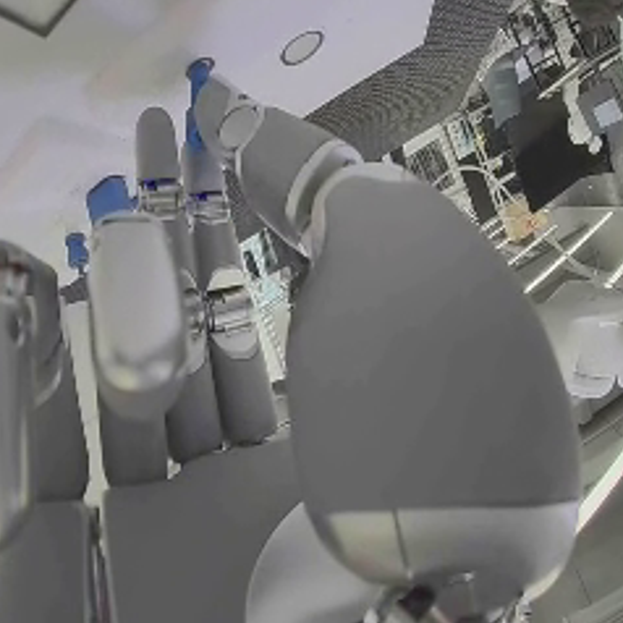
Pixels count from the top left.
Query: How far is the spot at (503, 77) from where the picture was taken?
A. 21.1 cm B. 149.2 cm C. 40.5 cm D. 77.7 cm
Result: B
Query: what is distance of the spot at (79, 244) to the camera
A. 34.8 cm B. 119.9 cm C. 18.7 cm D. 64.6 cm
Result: C
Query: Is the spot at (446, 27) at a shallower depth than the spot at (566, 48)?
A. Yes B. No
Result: A
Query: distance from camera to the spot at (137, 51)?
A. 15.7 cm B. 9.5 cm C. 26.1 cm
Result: B
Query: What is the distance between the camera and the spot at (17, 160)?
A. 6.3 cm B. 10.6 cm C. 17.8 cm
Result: B
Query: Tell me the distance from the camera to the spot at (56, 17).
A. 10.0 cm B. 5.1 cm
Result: B
